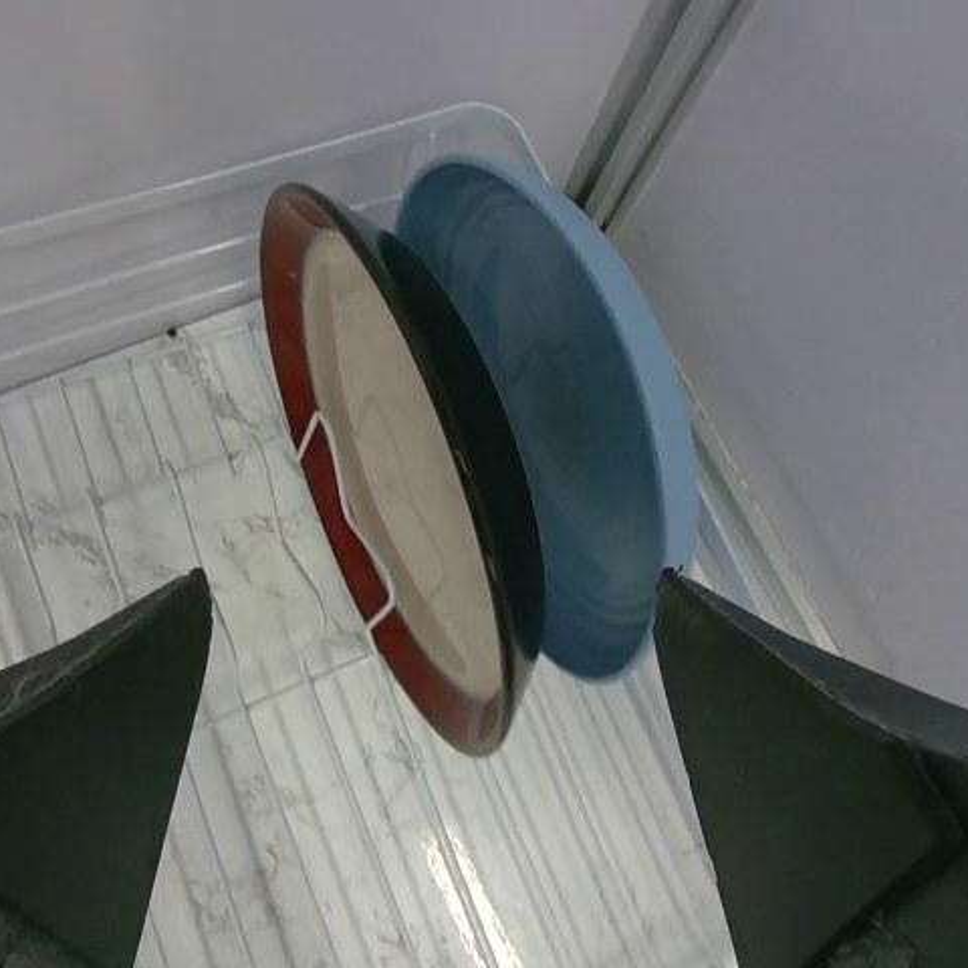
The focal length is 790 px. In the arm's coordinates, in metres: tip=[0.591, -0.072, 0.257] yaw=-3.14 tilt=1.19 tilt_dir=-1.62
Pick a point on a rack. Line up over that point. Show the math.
Rack: pixel (3, 503)
Where the gripper would land: (371, 686)
Gap right in the picture ~ -0.176 m
Gap up in the picture ~ 0.083 m
Picture right, in the arm's axes = (cos(yaw), sin(yaw)) = (cos(-3.14), sin(-3.14)) = (-1.000, -0.002)
Picture up, in the arm's axes = (-sin(yaw), cos(yaw)) = (0.002, -1.000)
Move = gap right * picture right + gap up * picture up = -0.176 * (-1.000, -0.002) + 0.083 * (0.002, -1.000) = (0.176, -0.083) m
New position = tip + move = (0.591, -0.072) + (0.176, -0.083) = (0.767, -0.155) m
Distance to move = sqrt(0.176**2 + (-0.083)**2) = 0.195 m
Lined up before the move (within 0.02 m)? 0.195 >= 0.02, so no
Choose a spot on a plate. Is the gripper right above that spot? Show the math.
Plate: pixel (388, 529)
Where the gripper would land: (371, 686)
Gap right in the picture ~ 0.003 m
Gap up in the picture ~ 0.061 m
Picture right, in the arm's axes = (cos(yaw), sin(yaw)) = (cos(-3.14), sin(-3.14)) = (-1.000, -0.002)
Picture up, in the arm's axes = (-sin(yaw), cos(yaw)) = (0.002, -1.000)
Move = gap right * picture right + gap up * picture up = 0.003 * (-1.000, -0.002) + 0.061 * (0.002, -1.000) = (-0.003, -0.061) m
New position = tip + move = (0.591, -0.072) + (-0.003, -0.061) = (0.588, -0.133) m
Distance to move = sqrt((-0.003)**2 + (-0.061)**2) = 0.061 m
Lined up (within 0.02 m)? 0.061 >= 0.02, so no
